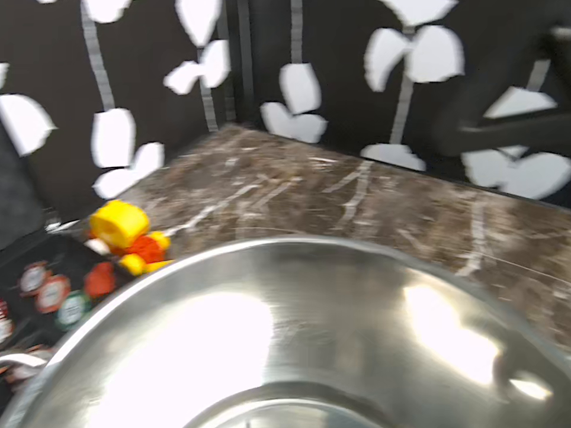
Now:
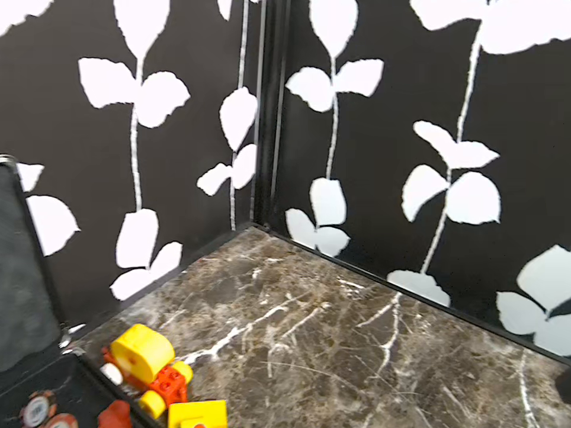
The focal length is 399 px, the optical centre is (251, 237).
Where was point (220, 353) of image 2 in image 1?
[196, 225]
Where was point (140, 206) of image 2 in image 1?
[111, 106]
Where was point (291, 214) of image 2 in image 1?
[268, 107]
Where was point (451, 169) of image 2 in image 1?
[409, 27]
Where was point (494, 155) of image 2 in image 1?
[453, 2]
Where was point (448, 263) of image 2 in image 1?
[417, 128]
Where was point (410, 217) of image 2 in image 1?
[376, 87]
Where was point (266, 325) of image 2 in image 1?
[239, 201]
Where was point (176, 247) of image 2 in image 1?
[156, 148]
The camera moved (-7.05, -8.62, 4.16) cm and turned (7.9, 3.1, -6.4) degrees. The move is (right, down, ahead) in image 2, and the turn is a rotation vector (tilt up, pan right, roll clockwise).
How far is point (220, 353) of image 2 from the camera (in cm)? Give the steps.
Same point in image 1: (196, 225)
Lens distortion: small, but non-square pixels can throw off triangulation
Estimated depth ≈ 50.3 cm
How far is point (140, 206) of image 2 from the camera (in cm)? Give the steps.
Same point in image 1: (111, 106)
Lens distortion: small, but non-square pixels can throw off triangulation
Estimated depth ≈ 57.4 cm
